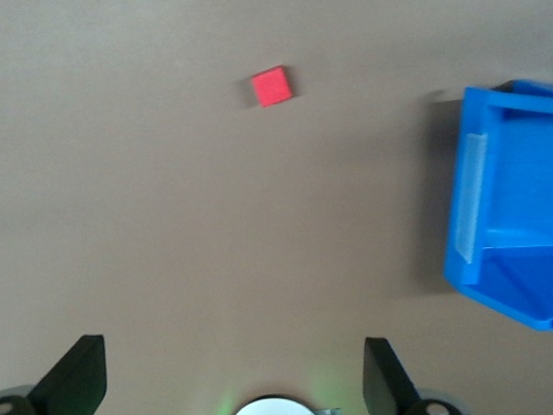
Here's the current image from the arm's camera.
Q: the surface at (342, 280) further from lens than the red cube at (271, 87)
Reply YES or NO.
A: YES.
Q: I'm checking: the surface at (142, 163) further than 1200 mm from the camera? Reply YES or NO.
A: NO.
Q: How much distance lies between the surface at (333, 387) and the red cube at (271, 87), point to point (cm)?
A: About 47.1 cm.
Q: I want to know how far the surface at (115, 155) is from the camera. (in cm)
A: About 55.1 cm.
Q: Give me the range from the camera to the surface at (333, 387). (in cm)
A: About 69.2 cm.
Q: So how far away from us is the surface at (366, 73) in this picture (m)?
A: About 0.509 m.
